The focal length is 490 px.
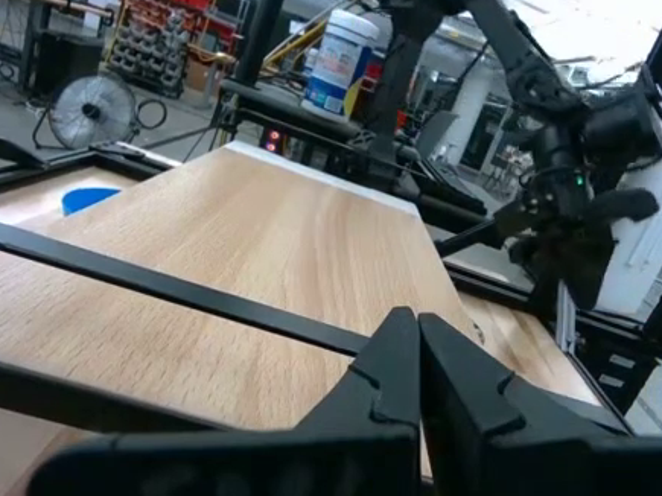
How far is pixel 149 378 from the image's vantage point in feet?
0.484

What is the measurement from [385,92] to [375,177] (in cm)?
12.8

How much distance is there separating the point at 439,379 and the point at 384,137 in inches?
27.29

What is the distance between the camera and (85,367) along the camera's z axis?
144mm

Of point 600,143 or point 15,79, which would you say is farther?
point 15,79

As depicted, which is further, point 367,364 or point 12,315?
point 12,315

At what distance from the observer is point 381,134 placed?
740 mm

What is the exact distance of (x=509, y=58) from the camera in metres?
0.568

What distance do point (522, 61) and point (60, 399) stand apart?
571 mm

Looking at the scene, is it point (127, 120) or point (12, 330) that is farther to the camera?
point (127, 120)

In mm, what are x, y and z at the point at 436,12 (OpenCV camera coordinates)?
(149, -332, 681)

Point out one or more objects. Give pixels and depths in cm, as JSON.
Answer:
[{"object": "white-and-blue container", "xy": [340, 57], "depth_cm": 104.5}]

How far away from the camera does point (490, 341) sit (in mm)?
677

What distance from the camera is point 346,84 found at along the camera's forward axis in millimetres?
1060

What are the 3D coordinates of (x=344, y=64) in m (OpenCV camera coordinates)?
(0.031, -0.390, 1.047)

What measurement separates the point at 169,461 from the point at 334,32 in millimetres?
1102

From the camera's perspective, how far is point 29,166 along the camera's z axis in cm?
65.1

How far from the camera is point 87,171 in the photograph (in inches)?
29.04
